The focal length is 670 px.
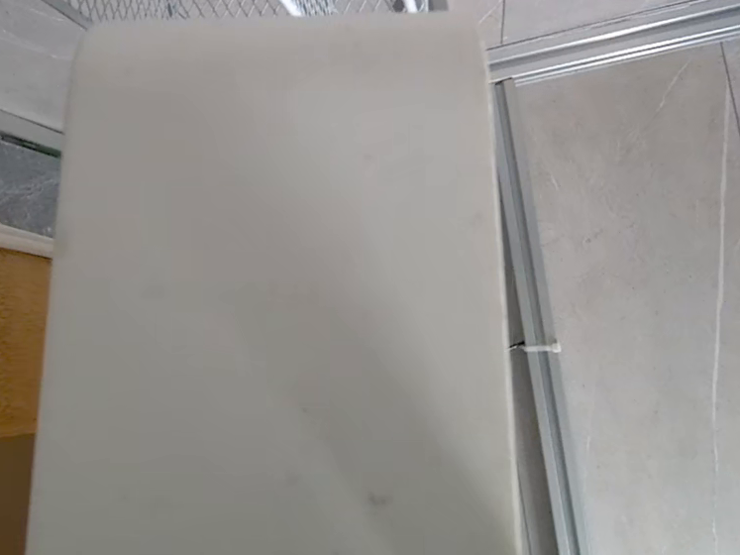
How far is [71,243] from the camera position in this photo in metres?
0.077

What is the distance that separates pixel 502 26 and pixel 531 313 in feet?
0.881

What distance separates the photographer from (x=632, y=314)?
2.369ft

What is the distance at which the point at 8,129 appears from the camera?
612 mm

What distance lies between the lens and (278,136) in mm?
83

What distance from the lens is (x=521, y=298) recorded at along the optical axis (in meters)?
0.718

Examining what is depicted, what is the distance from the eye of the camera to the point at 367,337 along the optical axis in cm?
8.0

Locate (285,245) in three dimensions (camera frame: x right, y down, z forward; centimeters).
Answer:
(-1.1, -0.4, 8.0)

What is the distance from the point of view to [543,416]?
716 millimetres

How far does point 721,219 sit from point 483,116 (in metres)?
0.705

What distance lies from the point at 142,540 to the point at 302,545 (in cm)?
1.8

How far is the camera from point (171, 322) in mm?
78

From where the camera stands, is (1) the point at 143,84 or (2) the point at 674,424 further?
(2) the point at 674,424

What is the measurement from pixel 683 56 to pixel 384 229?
29.03 inches

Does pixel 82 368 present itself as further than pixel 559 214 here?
No

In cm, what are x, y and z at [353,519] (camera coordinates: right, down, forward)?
(-0.3, 2.5, 7.6)

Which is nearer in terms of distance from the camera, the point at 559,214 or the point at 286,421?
the point at 286,421

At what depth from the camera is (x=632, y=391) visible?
720 millimetres

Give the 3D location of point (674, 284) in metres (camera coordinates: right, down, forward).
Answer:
(0.292, 0.005, 0.717)

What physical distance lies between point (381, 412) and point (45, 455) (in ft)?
0.130
